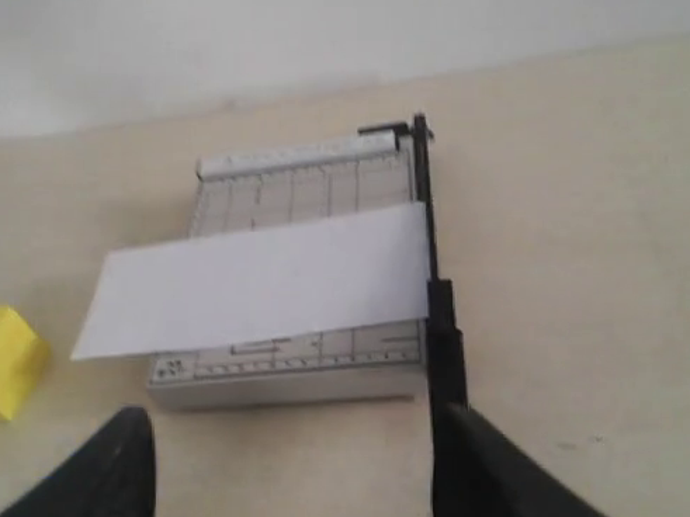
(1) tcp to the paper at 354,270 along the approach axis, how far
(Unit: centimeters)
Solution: 33.3cm from the fingertips.
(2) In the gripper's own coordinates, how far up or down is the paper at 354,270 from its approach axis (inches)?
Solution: The gripper should go 3.6in down.
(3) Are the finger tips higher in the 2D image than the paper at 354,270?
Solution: No.
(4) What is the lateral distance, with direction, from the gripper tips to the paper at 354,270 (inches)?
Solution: Should be 1.7in to the right.
